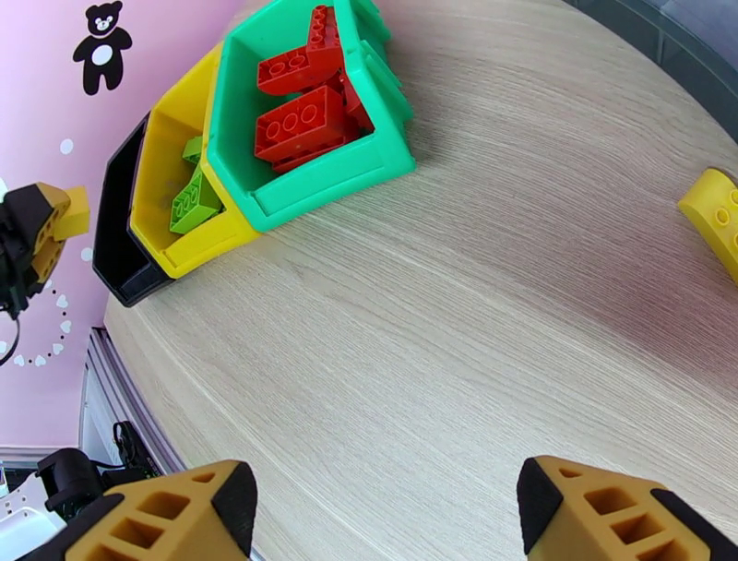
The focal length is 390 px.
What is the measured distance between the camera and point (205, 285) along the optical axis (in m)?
0.332

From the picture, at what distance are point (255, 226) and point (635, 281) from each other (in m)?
0.236

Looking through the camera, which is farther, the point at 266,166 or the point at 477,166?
the point at 266,166

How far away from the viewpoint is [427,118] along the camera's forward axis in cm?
24.0

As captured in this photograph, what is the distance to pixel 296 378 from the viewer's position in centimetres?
26.4

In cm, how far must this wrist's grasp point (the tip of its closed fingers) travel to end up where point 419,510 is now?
14.5

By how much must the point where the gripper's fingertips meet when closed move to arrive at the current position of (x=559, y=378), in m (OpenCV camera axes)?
(0.090, -0.004, 0.091)

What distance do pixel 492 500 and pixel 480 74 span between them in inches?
10.46

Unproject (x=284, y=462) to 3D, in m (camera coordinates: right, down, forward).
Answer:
(-0.072, 0.127, 0.261)

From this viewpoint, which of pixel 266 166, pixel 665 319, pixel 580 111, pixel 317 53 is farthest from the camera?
pixel 266 166

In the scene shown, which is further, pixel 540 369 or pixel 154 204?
pixel 154 204

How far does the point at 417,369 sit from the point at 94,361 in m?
0.557

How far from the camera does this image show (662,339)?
156mm

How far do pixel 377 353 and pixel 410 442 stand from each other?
5.8 centimetres

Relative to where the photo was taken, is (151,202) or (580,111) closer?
(580,111)

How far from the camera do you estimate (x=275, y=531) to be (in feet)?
0.845

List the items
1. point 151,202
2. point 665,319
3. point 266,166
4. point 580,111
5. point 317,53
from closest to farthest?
1. point 665,319
2. point 580,111
3. point 317,53
4. point 266,166
5. point 151,202

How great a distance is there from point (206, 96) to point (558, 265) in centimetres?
34.2

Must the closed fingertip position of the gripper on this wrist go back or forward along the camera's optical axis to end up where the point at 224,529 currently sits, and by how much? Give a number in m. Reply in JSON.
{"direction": "back", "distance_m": 0.021}

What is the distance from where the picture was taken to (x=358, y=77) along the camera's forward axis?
0.584 ft

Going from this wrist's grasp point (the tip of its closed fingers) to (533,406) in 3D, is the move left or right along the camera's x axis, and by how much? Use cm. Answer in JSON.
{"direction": "right", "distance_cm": 7.8}

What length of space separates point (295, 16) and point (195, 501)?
0.323m

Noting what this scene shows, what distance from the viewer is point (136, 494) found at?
0.062 m

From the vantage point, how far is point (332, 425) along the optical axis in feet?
0.801

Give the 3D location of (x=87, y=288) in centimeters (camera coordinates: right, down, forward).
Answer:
(-47.8, -0.4, 48.7)

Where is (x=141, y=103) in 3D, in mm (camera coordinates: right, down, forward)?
(-359, -279, 438)

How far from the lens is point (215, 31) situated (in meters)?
0.464
